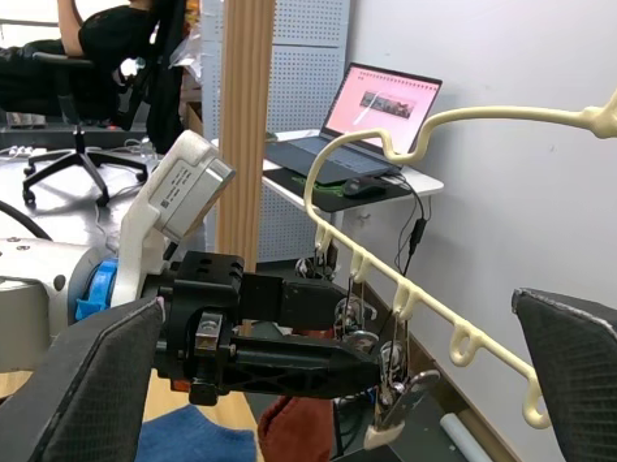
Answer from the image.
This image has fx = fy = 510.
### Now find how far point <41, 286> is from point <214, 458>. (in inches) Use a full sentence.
As the crow flies, point <214, 458> to point <41, 286> is 10.2 in.

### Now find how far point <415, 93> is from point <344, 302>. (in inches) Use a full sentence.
As the crow flies, point <344, 302> to point <415, 93> is 45.7 in.

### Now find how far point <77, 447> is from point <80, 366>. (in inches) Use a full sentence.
As the crow flies, point <80, 366> to point <77, 447> is 0.4 in.

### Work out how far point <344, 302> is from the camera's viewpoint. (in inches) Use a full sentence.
The distance from the camera to point <344, 302> is 9.9 in.

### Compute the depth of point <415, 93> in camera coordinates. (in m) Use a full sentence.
The estimated depth of point <415, 93> from the camera is 1.318 m.

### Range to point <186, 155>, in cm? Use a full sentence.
Along the camera's viewing axis, point <186, 155> is 20.8 cm out.

